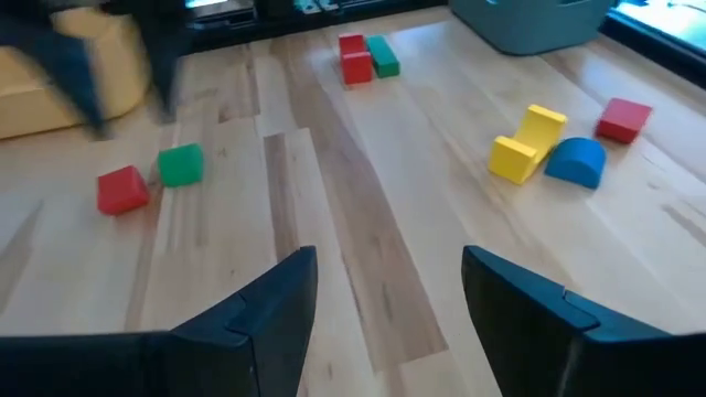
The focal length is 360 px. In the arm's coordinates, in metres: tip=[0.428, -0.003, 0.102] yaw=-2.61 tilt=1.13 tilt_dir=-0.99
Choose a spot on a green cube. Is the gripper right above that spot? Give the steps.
Green cube: pixel (180, 160)
Where the gripper would land: (400, 380)
Error right in the picture ≈ -0.171 m
Error up in the picture ≈ 0.169 m
Picture right, in the arm's axes = (cos(yaw), sin(yaw)) = (cos(-2.61), sin(-2.61)) = (-0.862, -0.507)
Picture up, in the arm's axes = (-sin(yaw), cos(yaw)) = (0.507, -0.862)
Move = error right × picture right + error up × picture up = -0.171 × (-0.862, -0.507) + 0.169 × (0.507, -0.862) = (0.233, -0.059) m
New position = tip + move = (0.428, -0.003) + (0.233, -0.059) = (0.661, -0.062) m
Length of the move = √(0.233² + (-0.059)²) = 0.240 m
Lined up (within 0.02 m)? 0.240 ≥ 0.02, so no
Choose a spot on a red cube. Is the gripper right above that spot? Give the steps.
Red cube: pixel (124, 194)
Where the gripper would land: (400, 380)
Error right in the picture ≈ -0.201 m
Error up in the picture ≈ 0.130 m
Picture right, in the arm's axes = (cos(yaw), sin(yaw)) = (cos(-2.61), sin(-2.61)) = (-0.862, -0.507)
Picture up, in the arm's axes = (-sin(yaw), cos(yaw)) = (0.507, -0.862)
Move = error right × picture right + error up × picture up = -0.201 × (-0.862, -0.507) + 0.130 × (0.507, -0.862) = (0.239, -0.010) m
New position = tip + move = (0.428, -0.003) + (0.239, -0.010) = (0.667, -0.013) m
Length of the move = √(0.239² + (-0.010)²) = 0.239 m
Lined up (within 0.02 m)? 0.239 ≥ 0.02, so no
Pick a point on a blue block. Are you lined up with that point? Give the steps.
Blue block: pixel (577, 159)
Where the gripper would land: (400, 380)
Error right in the picture ≈ 0.138 m
Error up in the picture ≈ 0.138 m
Picture right, in the arm's axes = (cos(yaw), sin(yaw)) = (cos(-2.61), sin(-2.61)) = (-0.862, -0.507)
Picture up, in the arm's axes = (-sin(yaw), cos(yaw)) = (0.507, -0.862)
Move = error right × picture right + error up × picture up = 0.138 × (-0.862, -0.507) + 0.138 × (0.507, -0.862) = (-0.049, -0.189) m
New position = tip + move = (0.428, -0.003) + (-0.049, -0.189) = (0.379, -0.192) m
Length of the move = √((-0.049)² + (-0.189)²) = 0.195 m
Lined up (within 0.02 m)? 0.195 ≥ 0.02, so no
